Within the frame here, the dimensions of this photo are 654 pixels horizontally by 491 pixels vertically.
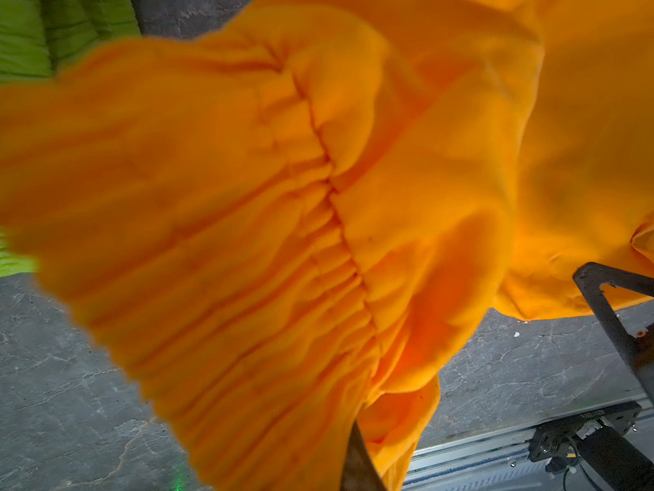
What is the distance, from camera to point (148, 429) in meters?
0.254

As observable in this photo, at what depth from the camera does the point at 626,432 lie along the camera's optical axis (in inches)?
20.34

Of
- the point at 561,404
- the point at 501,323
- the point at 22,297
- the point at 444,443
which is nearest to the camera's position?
the point at 22,297

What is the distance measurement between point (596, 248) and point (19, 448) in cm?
49.2

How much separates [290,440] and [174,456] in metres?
0.295

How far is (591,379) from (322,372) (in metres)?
0.543

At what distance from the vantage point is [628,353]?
0.203 m

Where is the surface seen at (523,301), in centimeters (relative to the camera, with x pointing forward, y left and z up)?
(24.2, -16.2, -4.3)

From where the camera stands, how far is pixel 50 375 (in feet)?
0.681

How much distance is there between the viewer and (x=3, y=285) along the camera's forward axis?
0.571 feet

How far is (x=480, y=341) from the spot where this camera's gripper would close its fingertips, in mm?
305

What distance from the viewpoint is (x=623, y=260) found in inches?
8.57

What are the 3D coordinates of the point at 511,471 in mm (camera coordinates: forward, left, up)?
(481, -298, -343)

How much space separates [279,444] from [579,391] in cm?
55.6

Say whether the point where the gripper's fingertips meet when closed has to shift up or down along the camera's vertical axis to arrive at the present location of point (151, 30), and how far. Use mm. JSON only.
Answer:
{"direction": "up", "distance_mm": 162}

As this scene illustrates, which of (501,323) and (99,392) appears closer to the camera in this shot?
(99,392)

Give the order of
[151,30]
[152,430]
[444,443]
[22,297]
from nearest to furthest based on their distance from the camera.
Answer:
1. [151,30]
2. [22,297]
3. [152,430]
4. [444,443]

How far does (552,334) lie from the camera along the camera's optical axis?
367 mm

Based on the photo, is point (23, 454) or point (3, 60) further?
point (23, 454)

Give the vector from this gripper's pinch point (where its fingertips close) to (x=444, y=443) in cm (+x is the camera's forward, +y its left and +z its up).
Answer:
(30.5, -16.8, -20.7)

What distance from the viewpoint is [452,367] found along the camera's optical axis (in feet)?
1.111

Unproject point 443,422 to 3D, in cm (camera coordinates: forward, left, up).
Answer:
(37.9, -15.1, -21.6)

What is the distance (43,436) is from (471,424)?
481mm

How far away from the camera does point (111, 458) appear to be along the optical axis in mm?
255

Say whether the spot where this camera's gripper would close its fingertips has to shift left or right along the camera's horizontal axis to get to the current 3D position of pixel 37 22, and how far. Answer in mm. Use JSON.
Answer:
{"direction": "left", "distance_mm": 112}

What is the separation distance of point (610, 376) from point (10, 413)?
2.365 ft

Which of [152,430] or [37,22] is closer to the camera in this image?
[37,22]
